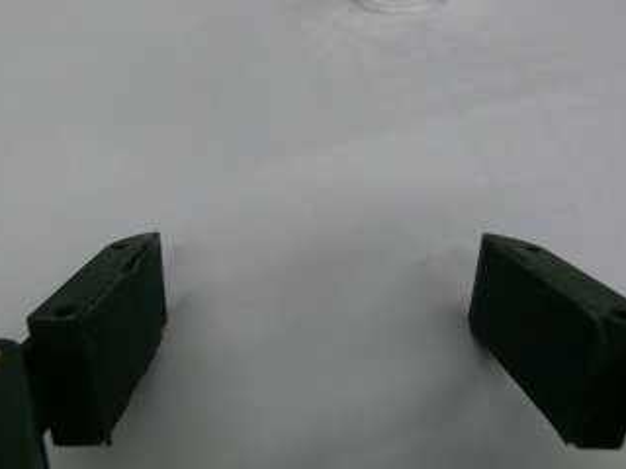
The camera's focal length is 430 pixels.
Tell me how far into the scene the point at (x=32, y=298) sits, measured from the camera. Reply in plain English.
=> 11.5 centimetres, roughly.
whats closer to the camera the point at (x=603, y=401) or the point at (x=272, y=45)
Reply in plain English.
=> Closer: the point at (x=603, y=401)
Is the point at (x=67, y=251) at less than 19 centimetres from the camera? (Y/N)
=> Y
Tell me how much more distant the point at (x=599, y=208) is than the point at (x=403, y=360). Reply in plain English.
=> Around 2.4 centimetres deeper.
